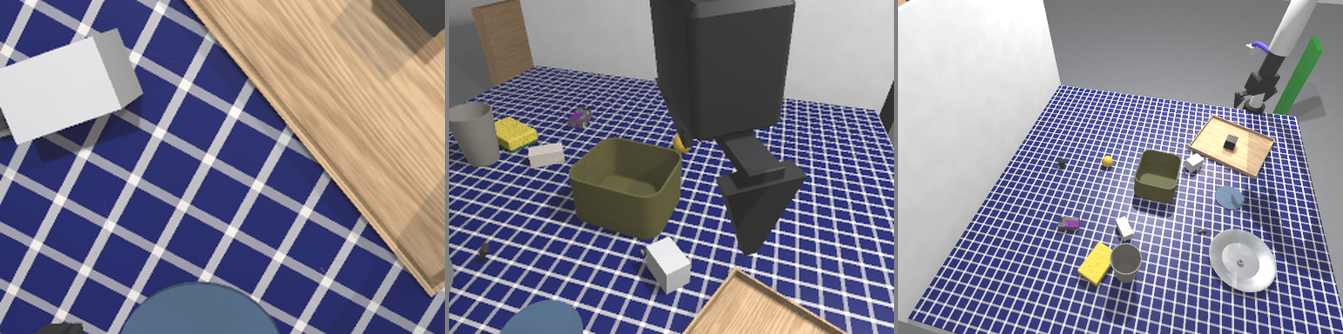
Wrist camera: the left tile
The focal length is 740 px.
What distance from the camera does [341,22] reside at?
0.387 meters

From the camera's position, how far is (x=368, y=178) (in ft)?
1.342

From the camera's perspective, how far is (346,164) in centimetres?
40.9

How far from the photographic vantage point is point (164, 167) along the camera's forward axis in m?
0.428

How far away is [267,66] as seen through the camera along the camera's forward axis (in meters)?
0.400
